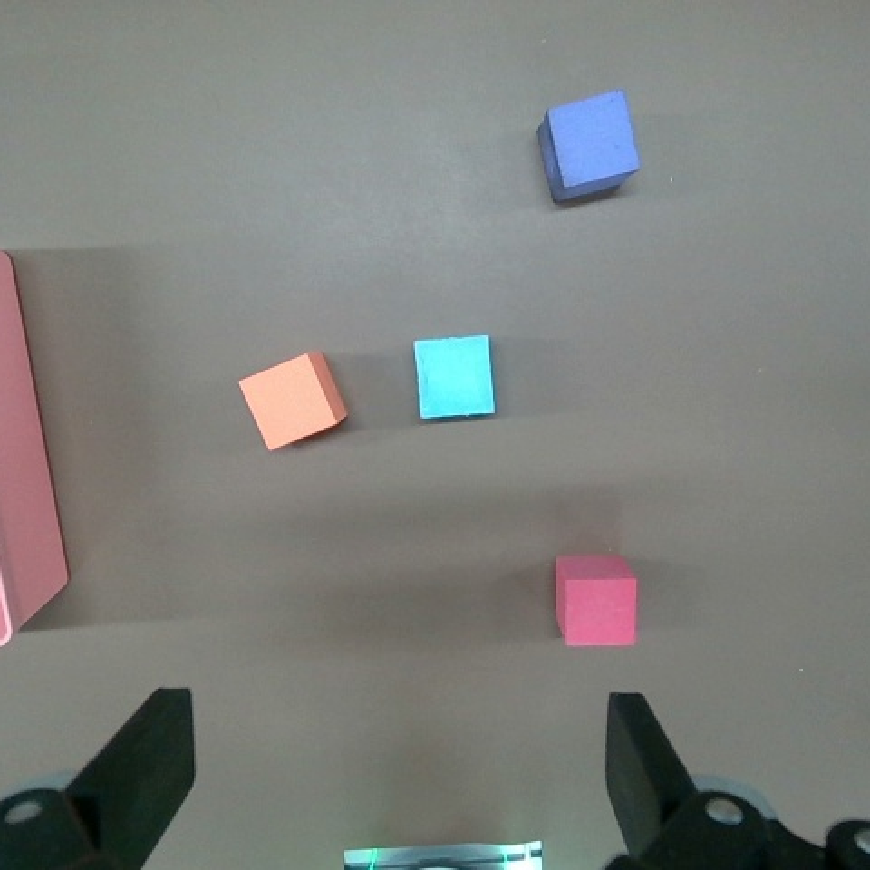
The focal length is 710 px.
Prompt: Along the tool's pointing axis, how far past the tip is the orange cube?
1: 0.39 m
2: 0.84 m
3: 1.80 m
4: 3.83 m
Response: 1

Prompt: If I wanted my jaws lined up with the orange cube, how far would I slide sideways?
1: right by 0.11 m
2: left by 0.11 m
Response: 2

